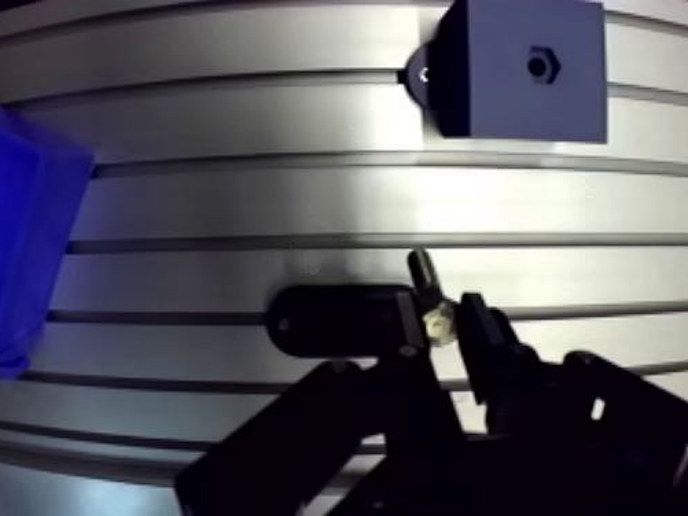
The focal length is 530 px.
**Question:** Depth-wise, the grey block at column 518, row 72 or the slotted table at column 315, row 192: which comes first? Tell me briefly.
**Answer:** The grey block is closest.

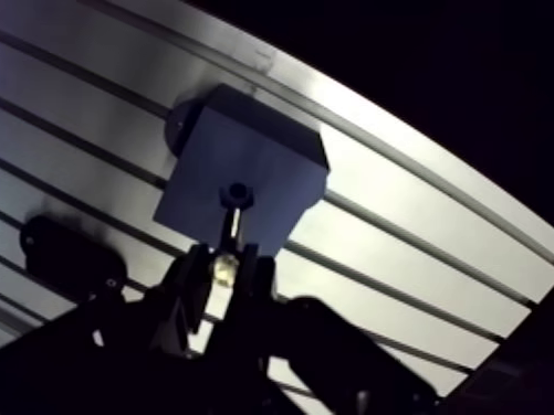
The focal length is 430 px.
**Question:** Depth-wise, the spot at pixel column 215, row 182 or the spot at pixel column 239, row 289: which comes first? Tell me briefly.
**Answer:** The spot at pixel column 239, row 289 is closest.

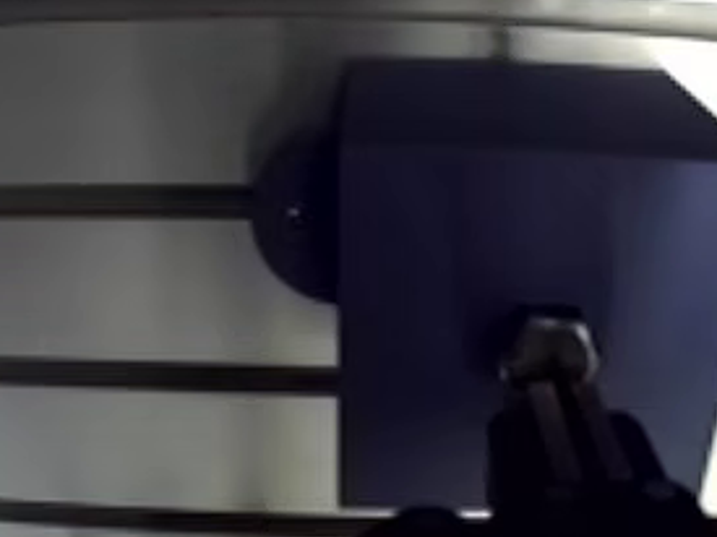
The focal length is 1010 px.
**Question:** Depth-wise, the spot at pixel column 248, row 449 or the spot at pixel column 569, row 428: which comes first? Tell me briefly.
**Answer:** The spot at pixel column 569, row 428 is closest.

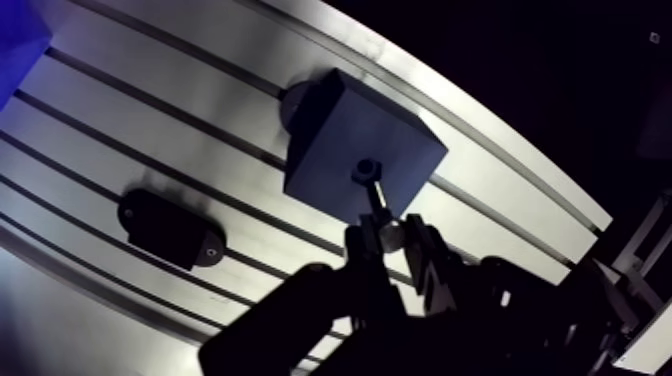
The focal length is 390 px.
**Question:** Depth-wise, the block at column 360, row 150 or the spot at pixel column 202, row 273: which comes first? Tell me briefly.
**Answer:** The block at column 360, row 150 is closest.

